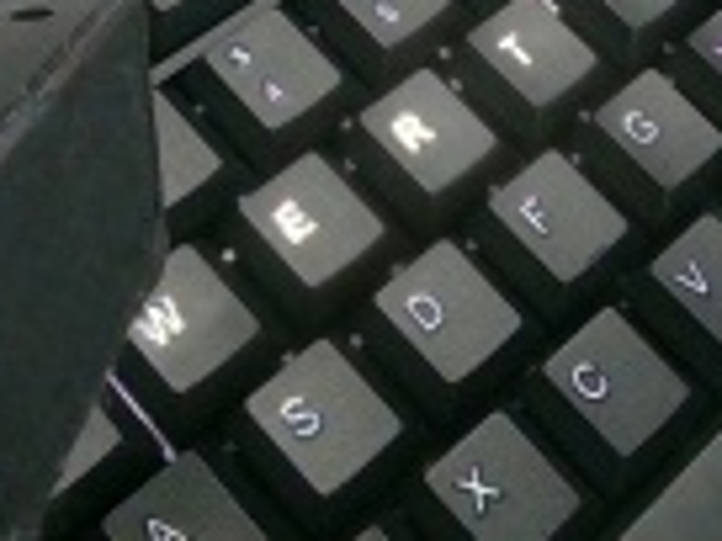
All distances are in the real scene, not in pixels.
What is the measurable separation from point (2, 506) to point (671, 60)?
10.6 cm

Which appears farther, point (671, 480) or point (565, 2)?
point (565, 2)

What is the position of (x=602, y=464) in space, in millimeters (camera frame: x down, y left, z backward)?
(22, -28, -133)

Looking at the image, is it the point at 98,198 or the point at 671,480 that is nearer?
the point at 98,198

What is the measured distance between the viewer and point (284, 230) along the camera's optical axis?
138 millimetres

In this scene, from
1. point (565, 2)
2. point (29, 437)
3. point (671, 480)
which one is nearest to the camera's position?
point (29, 437)

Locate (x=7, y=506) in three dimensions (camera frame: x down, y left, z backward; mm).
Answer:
(16, 24, -85)

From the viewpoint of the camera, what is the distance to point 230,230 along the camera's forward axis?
140 millimetres

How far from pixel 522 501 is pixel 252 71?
2.42 inches

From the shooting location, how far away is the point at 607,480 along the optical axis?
5.24 inches

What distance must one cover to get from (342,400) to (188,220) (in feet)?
0.095

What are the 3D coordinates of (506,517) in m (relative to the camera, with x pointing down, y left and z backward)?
(0.027, -0.016, -0.128)

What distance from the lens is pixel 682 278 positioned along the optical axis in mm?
139

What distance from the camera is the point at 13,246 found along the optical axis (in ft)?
0.272

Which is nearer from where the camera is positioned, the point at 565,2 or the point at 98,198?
the point at 98,198

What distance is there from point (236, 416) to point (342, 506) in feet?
0.051

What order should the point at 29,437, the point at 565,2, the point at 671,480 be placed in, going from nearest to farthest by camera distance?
the point at 29,437, the point at 671,480, the point at 565,2

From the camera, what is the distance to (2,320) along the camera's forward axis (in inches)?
3.22

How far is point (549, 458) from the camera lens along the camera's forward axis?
133 millimetres

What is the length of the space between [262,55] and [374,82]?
0.048 ft

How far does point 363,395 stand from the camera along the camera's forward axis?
13.2 centimetres

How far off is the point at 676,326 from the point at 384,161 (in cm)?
4.1

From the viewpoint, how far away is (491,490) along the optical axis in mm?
129
